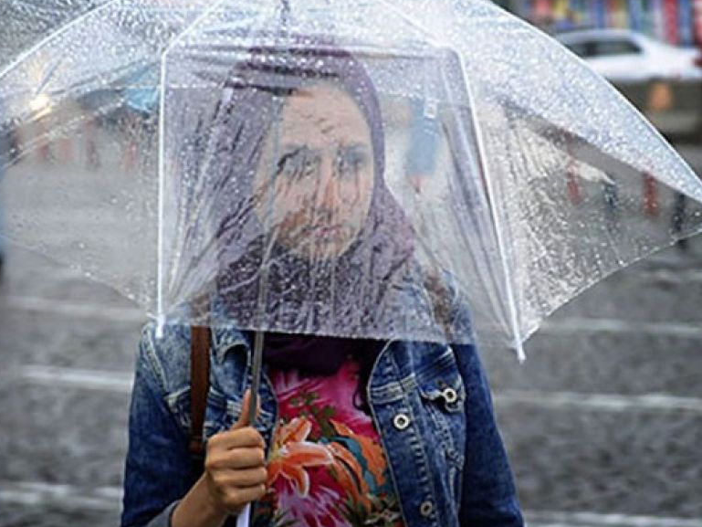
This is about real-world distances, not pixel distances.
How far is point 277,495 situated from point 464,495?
34 cm

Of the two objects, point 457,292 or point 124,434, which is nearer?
point 457,292

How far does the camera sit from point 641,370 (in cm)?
1173

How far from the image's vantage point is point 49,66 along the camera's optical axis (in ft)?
11.6

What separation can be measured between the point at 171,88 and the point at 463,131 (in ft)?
1.51

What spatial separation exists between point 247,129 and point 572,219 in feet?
2.11

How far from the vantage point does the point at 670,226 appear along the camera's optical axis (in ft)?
12.0

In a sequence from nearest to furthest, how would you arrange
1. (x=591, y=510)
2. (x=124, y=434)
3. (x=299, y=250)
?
(x=299, y=250)
(x=591, y=510)
(x=124, y=434)

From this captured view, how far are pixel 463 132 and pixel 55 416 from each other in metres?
7.26

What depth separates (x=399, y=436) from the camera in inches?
129

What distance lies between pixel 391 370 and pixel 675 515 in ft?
16.5

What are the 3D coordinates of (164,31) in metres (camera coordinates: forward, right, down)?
(3.40, -0.27, -0.34)

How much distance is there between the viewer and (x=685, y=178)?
11.9 ft

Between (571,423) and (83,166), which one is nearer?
(83,166)

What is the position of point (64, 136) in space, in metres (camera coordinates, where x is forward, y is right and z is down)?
(3.55, -0.44, -0.19)

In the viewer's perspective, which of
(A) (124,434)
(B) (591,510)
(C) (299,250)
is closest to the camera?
(C) (299,250)

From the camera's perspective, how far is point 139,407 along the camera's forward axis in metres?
3.33

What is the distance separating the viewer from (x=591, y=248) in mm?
3616

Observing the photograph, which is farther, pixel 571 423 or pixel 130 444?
pixel 571 423

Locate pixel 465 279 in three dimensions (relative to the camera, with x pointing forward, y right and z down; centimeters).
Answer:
(342, 17, 2)

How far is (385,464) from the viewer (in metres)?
3.29

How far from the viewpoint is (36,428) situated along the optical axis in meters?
10.2

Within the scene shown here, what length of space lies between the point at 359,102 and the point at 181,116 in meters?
0.27
